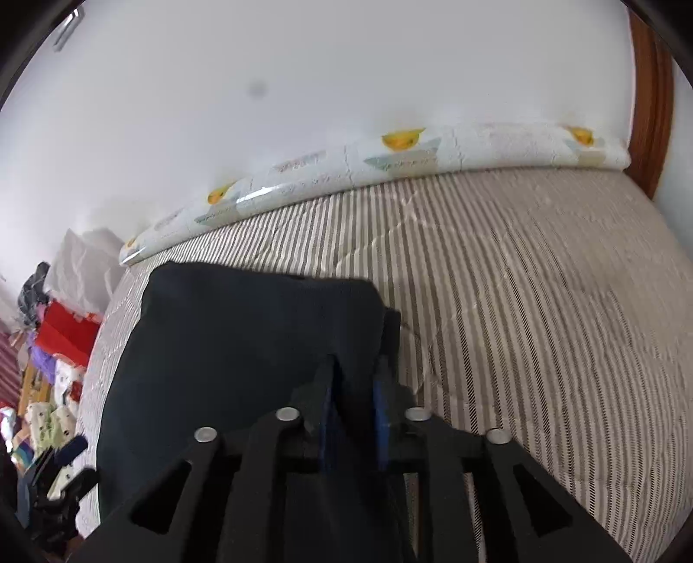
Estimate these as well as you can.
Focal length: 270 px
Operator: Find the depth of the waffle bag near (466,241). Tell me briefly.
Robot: The camera can't see the waffle bag from here.
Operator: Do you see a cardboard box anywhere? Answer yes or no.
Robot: no
Operator: How much farther away does point (487,336) sit than point (497,455)? Tell me briefly.
Robot: Around 4.5 inches, I think.
Operator: Depth reading at the dark garment near (242,347)? Tell me briefly.
Robot: Looks like 6.4 inches.
